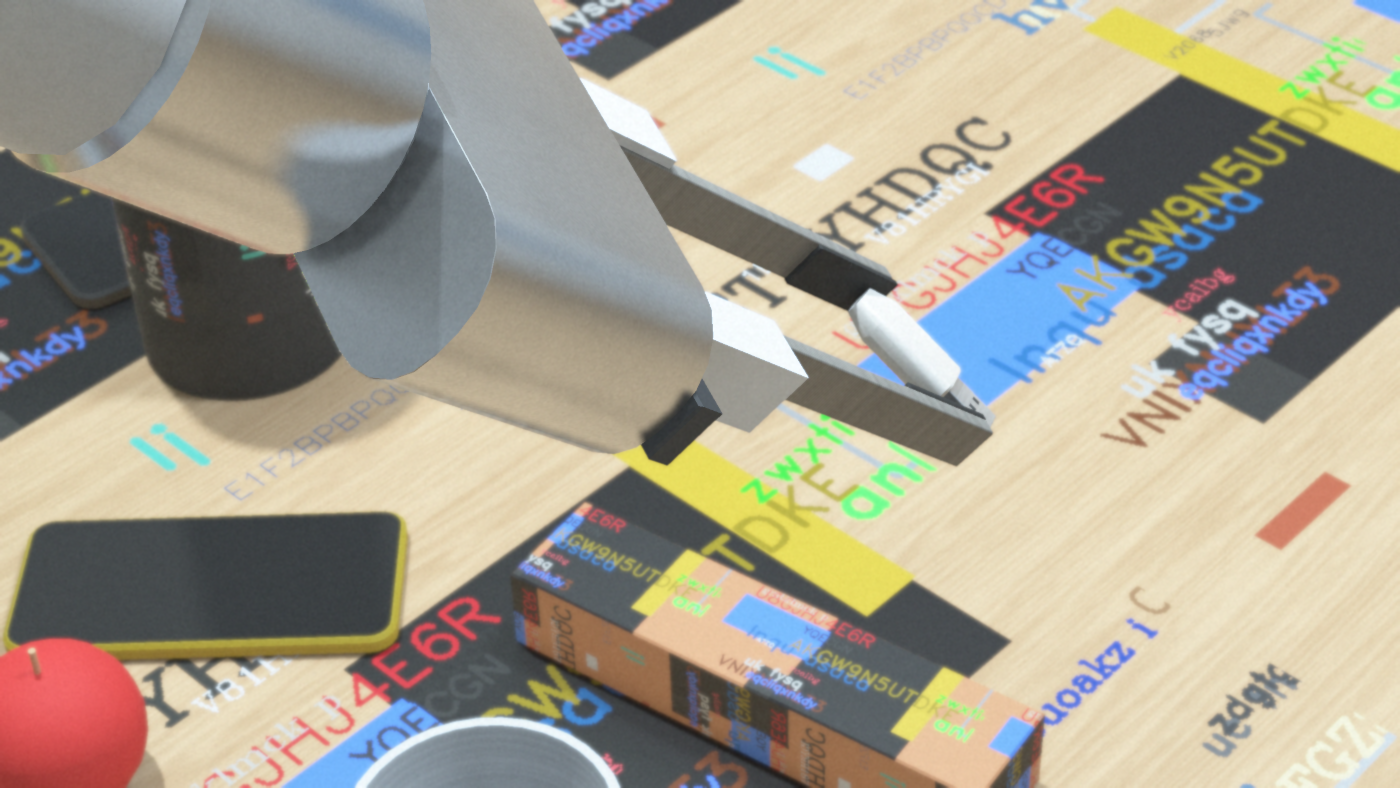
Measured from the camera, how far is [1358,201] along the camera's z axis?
1.135m

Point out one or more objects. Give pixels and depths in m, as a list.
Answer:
- phone [214, 584]: 0.959 m
- plug [910, 351]: 0.523 m

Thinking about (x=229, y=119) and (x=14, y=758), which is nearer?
(x=229, y=119)

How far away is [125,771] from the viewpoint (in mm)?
867

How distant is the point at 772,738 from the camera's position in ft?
2.899

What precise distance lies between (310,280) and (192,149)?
0.129 feet

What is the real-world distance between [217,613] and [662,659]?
6.84 inches

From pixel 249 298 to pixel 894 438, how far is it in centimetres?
56.4

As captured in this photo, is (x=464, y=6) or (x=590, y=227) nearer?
(x=590, y=227)

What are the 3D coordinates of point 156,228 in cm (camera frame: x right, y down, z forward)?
(-21.2, -6.5, 99.9)

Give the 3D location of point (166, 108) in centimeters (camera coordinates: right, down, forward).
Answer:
(-7.3, -3.9, 35.2)

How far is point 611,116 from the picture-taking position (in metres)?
0.472

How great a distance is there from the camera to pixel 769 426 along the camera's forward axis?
1031 mm

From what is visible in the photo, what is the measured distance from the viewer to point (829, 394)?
479 mm

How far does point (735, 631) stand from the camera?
35.27 inches

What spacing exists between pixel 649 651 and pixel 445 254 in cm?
53.3

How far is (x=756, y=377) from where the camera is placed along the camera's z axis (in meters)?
0.444

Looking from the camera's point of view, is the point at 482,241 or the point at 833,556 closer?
the point at 482,241
